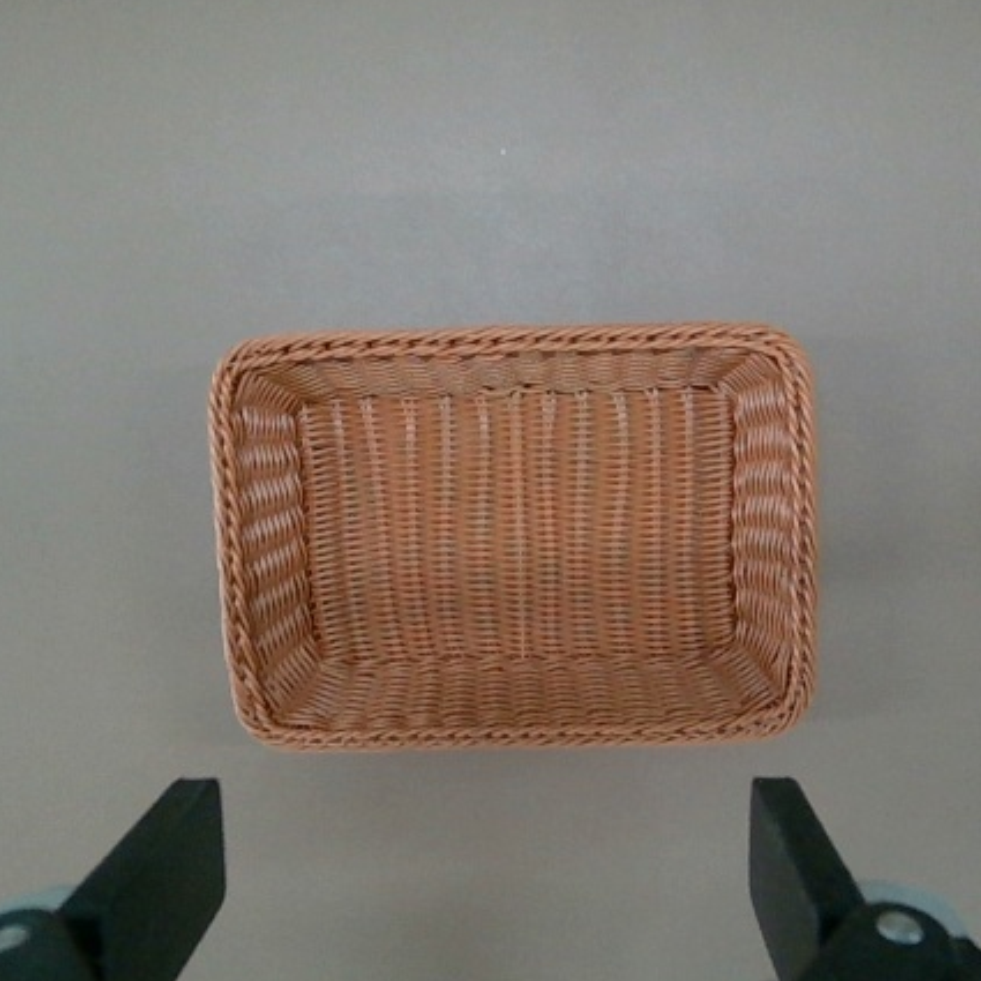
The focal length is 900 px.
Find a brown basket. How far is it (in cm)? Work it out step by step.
Pixel: (513, 338)
Edge pixels: (217, 540), (815, 531)
Size in the image = sqrt((815 - 217)^2 + (540 - 531)^2) = 598 px
True size: about 34.3 cm
Distance from the camera = focal length * true size / size in the image = 900 * 34.3 / 598 = 51.6 cm
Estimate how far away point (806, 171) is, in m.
0.553
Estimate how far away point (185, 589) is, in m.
0.582
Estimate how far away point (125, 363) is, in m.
0.567
